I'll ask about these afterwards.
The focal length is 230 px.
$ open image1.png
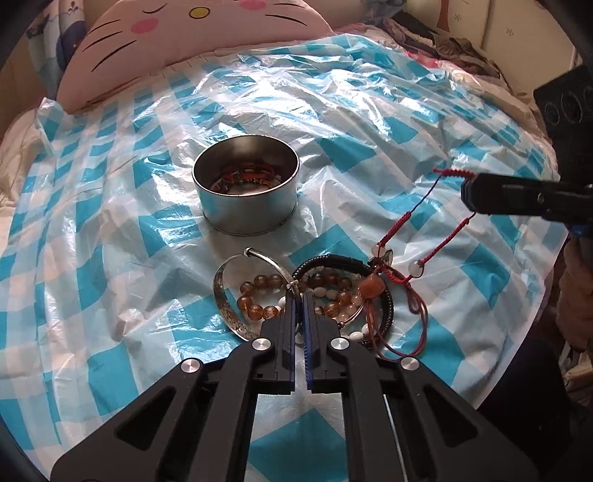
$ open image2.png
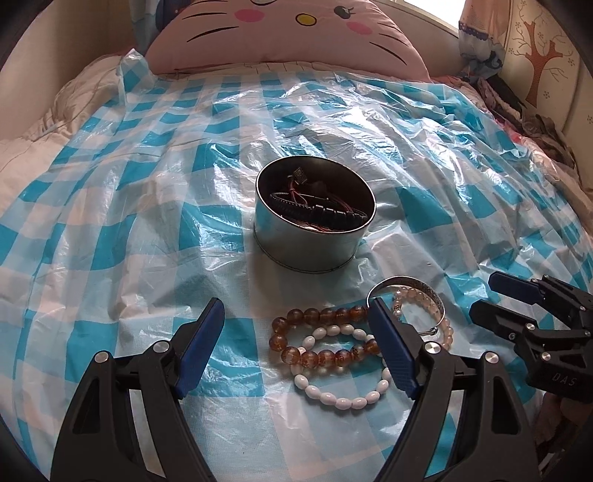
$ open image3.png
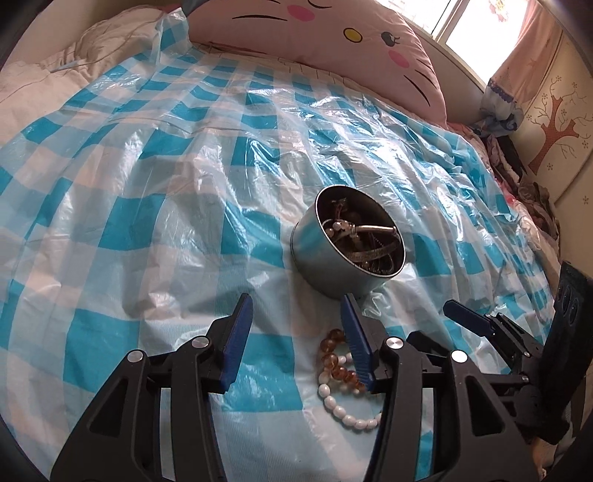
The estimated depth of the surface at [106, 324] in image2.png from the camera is 124 millimeters.
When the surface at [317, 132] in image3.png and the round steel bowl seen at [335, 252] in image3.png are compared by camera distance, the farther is the surface at [317, 132] in image3.png.
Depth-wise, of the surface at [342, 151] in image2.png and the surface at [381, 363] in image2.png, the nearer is the surface at [381, 363] in image2.png.
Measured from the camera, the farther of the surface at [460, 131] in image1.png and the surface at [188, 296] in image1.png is the surface at [460, 131] in image1.png.
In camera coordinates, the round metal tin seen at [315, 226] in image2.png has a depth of 156 millimeters.
